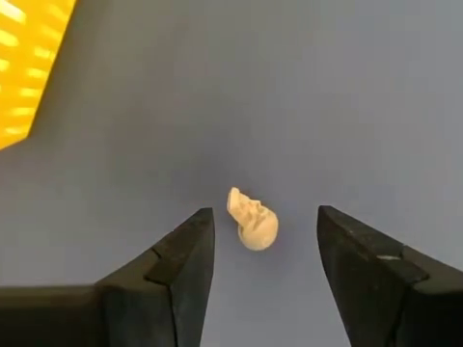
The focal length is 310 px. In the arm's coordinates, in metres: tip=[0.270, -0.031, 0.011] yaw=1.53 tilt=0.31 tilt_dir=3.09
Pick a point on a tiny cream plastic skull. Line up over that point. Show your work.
Tiny cream plastic skull: pixel (253, 221)
Where the gripper would land: (261, 222)
Gap right in the picture ≈ -0.003 m
Gap up in the picture ≈ 0.001 m
Picture right, in the arm's axes = (cos(yaw), sin(yaw)) = (cos(1.53), sin(1.53)) = (0.041, 0.999)
Picture up, in the arm's axes = (-sin(yaw), cos(yaw)) = (-0.999, 0.041)
Move = gap right · picture right + gap up · picture up = -0.003 · (0.041, 0.999) + 0.001 · (-0.999, 0.041) = (-0.001, -0.003) m
New position = tip + move = (0.270, -0.031) + (-0.001, -0.003) = (0.269, -0.034) m
Length of the move = √((-0.001)² + (-0.003)²) = 0.003 m
Lined up before the move (within 0.02 m)? 0.003 < 0.02, so yes
